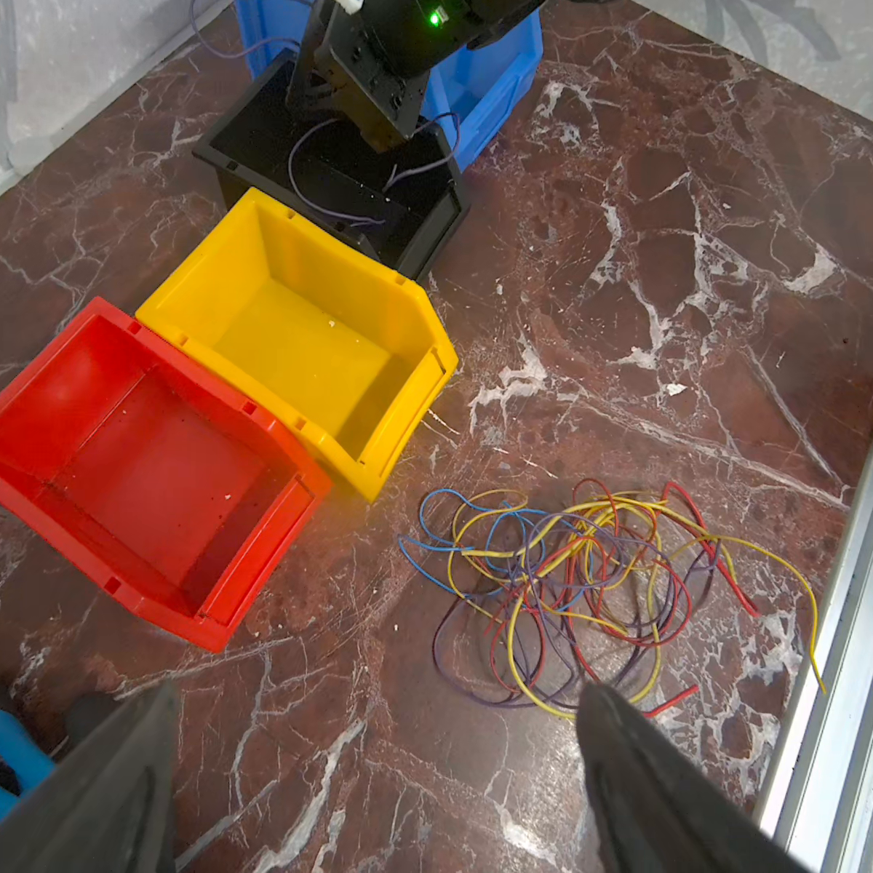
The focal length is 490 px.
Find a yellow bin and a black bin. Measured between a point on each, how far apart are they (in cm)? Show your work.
Yellow bin: at (305, 348), depth: about 38.8 cm
Black bin: at (253, 128), depth: about 38.4 cm
Offset in the image plane: about 16.6 cm
Depth offset = 38.8 - 38.4 = 0.4 cm
Straight-line distance = sqrt(offset in the image plane^2 + depth offset^2) = sqrt(16.6^2 + 0.4^2) = 16.6 cm
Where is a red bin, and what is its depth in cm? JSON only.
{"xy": [146, 484], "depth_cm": 34.7}
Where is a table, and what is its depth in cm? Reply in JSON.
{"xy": [660, 263], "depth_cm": 43.5}
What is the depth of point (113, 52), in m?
0.481
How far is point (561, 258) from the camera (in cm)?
43.2
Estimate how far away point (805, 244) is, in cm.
45.1
